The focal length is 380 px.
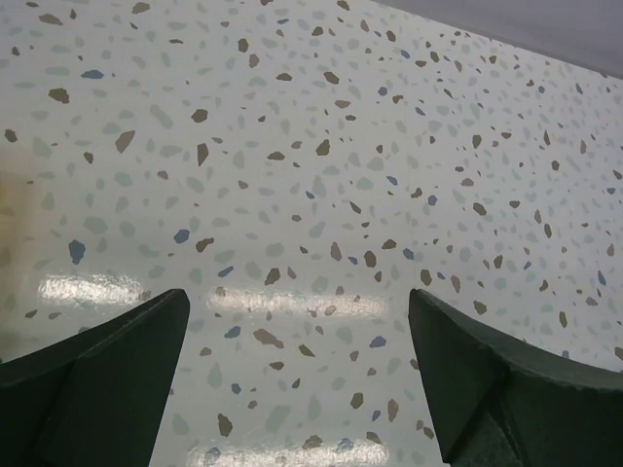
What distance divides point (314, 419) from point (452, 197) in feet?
1.003

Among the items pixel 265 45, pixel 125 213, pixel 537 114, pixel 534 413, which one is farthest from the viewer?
pixel 537 114

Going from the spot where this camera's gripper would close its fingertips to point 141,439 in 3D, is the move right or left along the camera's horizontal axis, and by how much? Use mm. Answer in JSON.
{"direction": "left", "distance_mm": 43}

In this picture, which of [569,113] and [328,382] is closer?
[328,382]

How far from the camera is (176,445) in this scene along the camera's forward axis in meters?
0.312

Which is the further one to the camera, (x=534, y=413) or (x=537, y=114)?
(x=537, y=114)

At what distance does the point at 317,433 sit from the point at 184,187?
26.8cm

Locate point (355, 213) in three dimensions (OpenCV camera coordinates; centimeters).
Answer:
(4.3, -2.6, 42.7)

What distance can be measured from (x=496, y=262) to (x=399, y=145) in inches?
7.46

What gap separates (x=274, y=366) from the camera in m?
0.354

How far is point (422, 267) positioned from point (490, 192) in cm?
15.7

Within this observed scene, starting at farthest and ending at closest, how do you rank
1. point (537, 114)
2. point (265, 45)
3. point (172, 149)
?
point (537, 114) > point (265, 45) > point (172, 149)

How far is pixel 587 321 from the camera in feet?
1.604

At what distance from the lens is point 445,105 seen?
51.9cm

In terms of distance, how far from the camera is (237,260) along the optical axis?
0.371 m

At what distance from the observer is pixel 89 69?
0.380 m

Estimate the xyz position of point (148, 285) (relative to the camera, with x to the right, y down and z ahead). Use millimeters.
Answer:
(-153, 44, 340)

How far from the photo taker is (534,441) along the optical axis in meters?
0.065

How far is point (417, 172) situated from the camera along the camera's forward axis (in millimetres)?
471

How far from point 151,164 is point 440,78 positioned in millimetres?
404

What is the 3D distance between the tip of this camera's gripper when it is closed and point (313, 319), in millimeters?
237

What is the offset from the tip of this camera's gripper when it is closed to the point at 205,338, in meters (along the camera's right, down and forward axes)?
(-0.093, 0.067, 0.195)

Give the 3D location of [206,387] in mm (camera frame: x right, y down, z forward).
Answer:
(-97, 133, 331)

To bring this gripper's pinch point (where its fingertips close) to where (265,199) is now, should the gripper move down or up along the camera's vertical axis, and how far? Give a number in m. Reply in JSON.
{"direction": "up", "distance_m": 0.063}

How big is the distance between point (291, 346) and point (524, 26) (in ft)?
2.020

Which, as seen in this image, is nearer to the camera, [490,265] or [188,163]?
[188,163]

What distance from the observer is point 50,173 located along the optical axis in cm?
34.1
